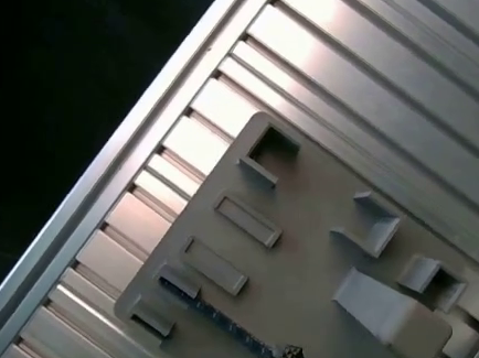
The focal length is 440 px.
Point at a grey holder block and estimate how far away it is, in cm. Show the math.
Location: (400, 321)
Edge pixels: (376, 337), (406, 296)
Span in pixels = √((406 − 376)² + (337 − 296)²) = 51 px
Actual span ≈ 2.7 cm
Depth = focal length × actual span ÷ span in pixels = 440 × 2.7 ÷ 51 = 23.3 cm
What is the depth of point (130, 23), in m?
1.168
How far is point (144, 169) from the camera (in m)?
0.368
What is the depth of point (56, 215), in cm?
36.2
